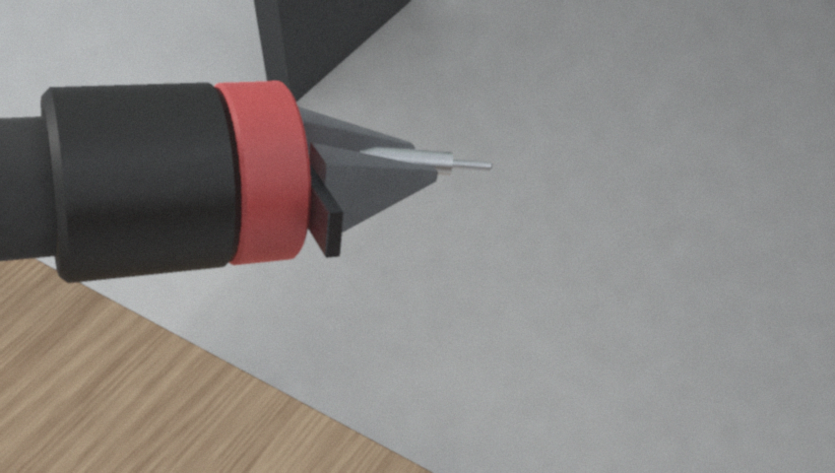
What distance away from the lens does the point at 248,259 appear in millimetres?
378

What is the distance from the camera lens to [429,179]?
1.335 ft

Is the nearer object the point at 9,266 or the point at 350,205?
the point at 350,205

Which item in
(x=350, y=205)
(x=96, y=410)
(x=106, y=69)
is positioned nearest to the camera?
(x=350, y=205)

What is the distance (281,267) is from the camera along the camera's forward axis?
6.957 feet

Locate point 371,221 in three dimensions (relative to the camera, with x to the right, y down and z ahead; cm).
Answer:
(-10.4, -3.5, 221.4)

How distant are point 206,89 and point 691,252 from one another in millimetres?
1883

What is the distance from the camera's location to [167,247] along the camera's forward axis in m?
0.35

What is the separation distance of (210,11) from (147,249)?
2627 mm

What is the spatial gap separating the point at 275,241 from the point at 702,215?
1960mm

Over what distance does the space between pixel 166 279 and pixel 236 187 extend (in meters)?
1.82

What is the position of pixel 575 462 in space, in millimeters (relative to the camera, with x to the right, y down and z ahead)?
(286, 410, 1765)

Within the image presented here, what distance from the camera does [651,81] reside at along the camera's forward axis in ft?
8.38

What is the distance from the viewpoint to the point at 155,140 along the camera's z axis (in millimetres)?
343

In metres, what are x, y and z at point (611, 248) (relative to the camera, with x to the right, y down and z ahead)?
(0.427, 0.027, 2.136)

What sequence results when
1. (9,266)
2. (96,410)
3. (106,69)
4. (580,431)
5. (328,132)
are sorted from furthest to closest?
(106,69), (580,431), (9,266), (96,410), (328,132)

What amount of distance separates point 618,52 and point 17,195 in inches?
96.93

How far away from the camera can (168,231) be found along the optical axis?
1.146ft

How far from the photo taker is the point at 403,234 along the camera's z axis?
218.3cm

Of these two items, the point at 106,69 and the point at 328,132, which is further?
the point at 106,69

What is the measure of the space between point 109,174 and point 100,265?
0.117 ft

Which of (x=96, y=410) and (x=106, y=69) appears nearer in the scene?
(x=96, y=410)

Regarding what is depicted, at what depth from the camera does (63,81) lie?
103.08 inches
